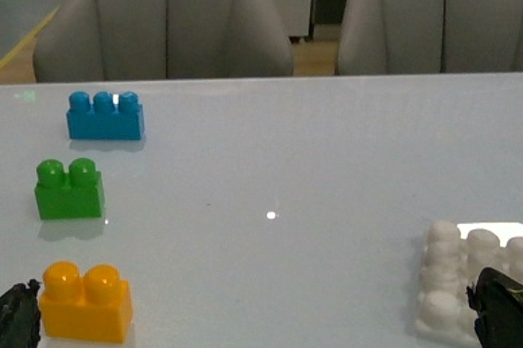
What planar nudge makes the fingers point straight at the block at 89,308? Give it in mm. Roughly is fine.
left: 84 mm; down: 222 mm

I need the approach-axis distance from the fingertips to the block at 89,308. Give it in mm. Roughly is fine.
approx. 212 mm

